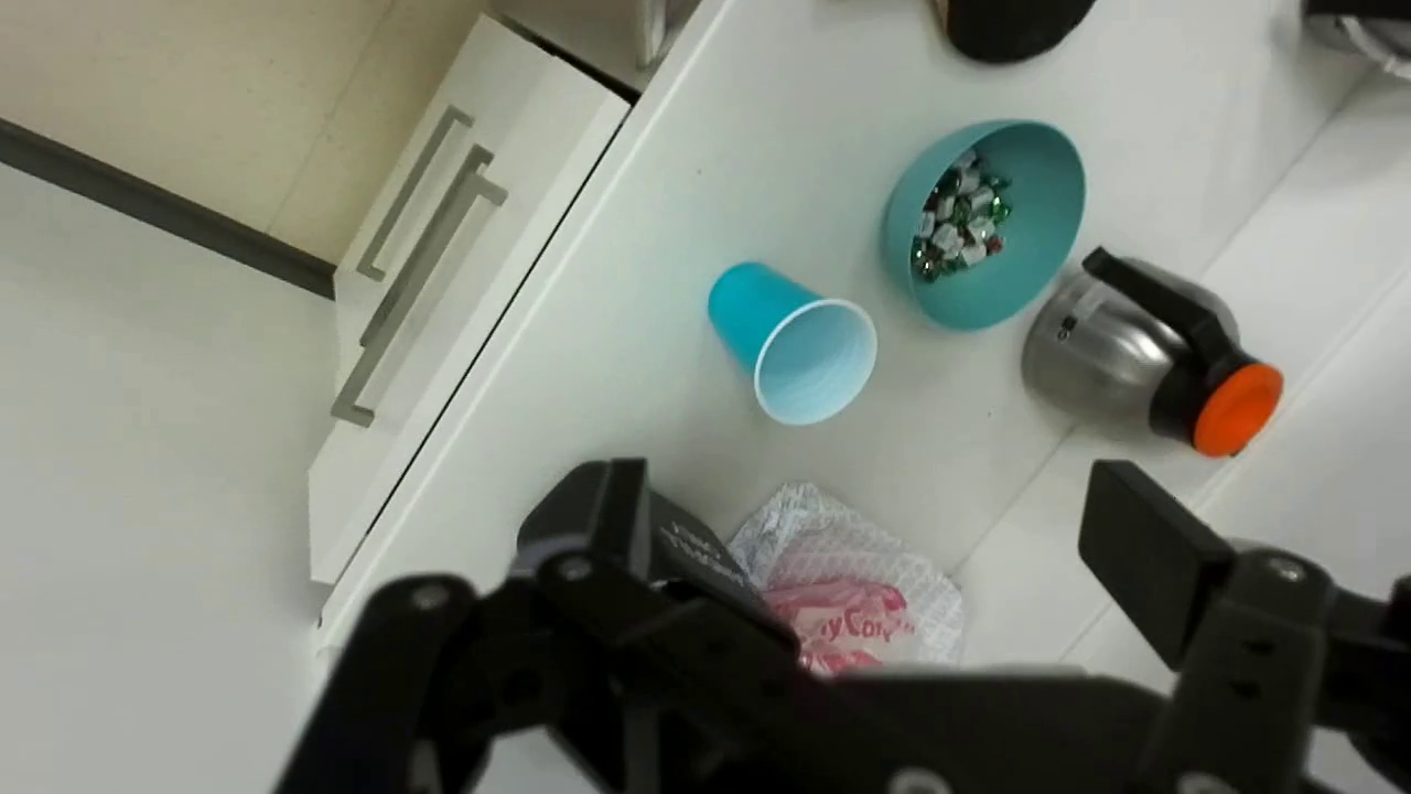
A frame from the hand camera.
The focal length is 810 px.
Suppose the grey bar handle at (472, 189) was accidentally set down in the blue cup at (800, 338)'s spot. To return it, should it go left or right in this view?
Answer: left
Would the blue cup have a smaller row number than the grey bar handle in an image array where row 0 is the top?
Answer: no
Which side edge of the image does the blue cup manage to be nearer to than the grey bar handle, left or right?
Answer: right
